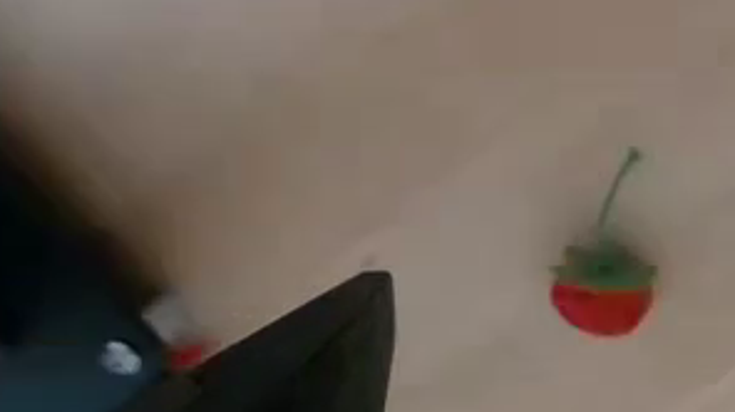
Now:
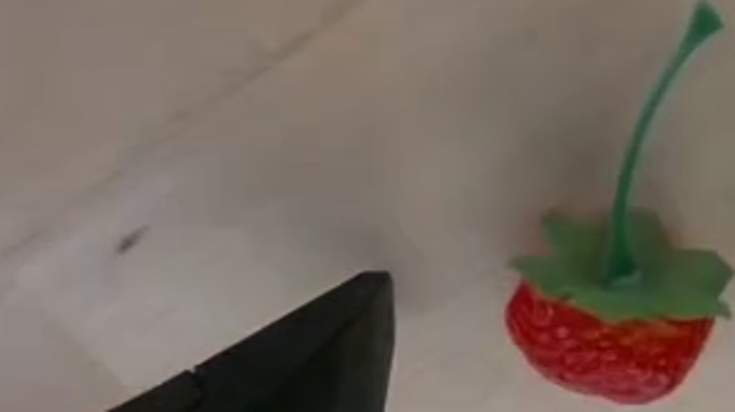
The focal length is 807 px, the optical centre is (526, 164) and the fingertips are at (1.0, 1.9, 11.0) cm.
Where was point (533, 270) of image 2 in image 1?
[561, 272]
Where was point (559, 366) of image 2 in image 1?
[578, 321]
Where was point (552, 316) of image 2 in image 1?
[570, 294]
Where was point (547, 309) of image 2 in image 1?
[567, 290]
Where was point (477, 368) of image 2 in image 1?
[535, 324]
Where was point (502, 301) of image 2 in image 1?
[548, 288]
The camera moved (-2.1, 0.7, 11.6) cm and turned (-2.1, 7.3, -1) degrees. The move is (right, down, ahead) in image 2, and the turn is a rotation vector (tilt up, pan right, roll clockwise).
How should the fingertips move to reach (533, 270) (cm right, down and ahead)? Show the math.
Match in image 1: (561, 272)
Lens distortion: small
Without the rotation = (561, 272) rotated by (2.1, -7.3, 1) degrees = (456, 242)
Parallax in x = 456 - 533 = -77 px
Pixels from centre = 456 - 526 = -70 px
Depth = (focal length · move right - pixels from centre · move ahead) / parallax = (807 · (-2.1) - (-70) · 11.6) / (-77) = (-1694.7 - (-812)) / (-77) = -882.7 / (-77) = 11.5 cm
Right of the camera = (x - centre x) · depth / focal length = (533 - 526) · 11.5 / 807 = 0.1 cm
Down from the camera = (y - centre y) · depth / focal length = (270 - 164) · 11.5 / 807 = 1.5 cm
From the fingertips = (right, down, depth) - fingertips = (0.1, 1.5, 11.5) - (1.0, 1.9, 11.0) = (-0.9, -0.4, 0.5) cm
Between the fingers? maybe
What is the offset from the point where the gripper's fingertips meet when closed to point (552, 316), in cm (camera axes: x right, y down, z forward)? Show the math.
Match in image 1: (570, 294)
Lens distortion: small
Without the rotation = (570, 294) rotated by (2.1, -7.3, 1) degrees = (465, 264)
Parallax in x = 465 - 552 = -87 px
Pixels from centre = 465 - 526 = -61 px
Depth = (focal length · move right - pixels from centre · move ahead) / parallax = (807 · (-2.1) - (-61) · 11.6) / (-87) = (-1694.7 - (-707.6)) / (-87) = -987.1 / (-87) = 11.3 cm
Right of the camera = (x - centre x) · depth / focal length = (552 - 526) · 11.3 / 807 = 0.4 cm
Down from the camera = (y - centre y) · depth / focal length = (316 - 164) · 11.3 / 807 = 2.1 cm
From the fingertips = (right, down, depth) - fingertips = (0.4, 2.1, 11.3) - (1.0, 1.9, 11.0) = (-0.6, 0.2, 0.3) cm
Between the fingers? yes
